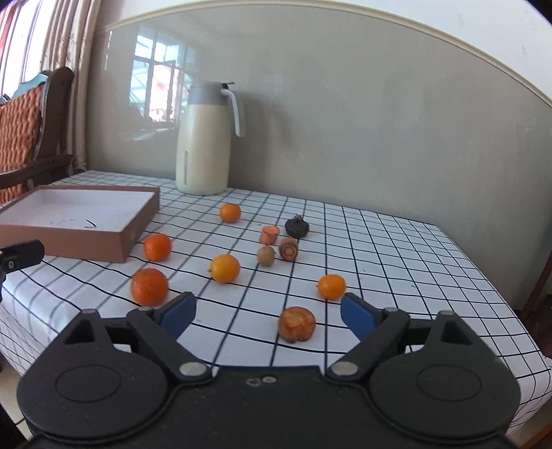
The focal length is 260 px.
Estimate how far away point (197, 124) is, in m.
0.532
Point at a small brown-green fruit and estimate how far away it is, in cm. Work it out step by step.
Pixel: (266, 256)
Edges: (265, 245), (265, 267)
Span in pixels = 267 − 245 = 22 px
Real span ≈ 3.0 cm
Distance from the camera = focal length × real span / span in pixels = 260 × 3.0 / 22 = 35.5 cm
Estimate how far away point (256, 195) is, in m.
0.649
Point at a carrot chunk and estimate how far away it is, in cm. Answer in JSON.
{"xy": [297, 324], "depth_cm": 22.4}
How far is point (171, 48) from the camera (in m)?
0.585
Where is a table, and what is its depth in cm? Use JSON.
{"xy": [466, 311], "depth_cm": 28.3}
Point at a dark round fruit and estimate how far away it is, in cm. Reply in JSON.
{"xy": [297, 226], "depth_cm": 43.9}
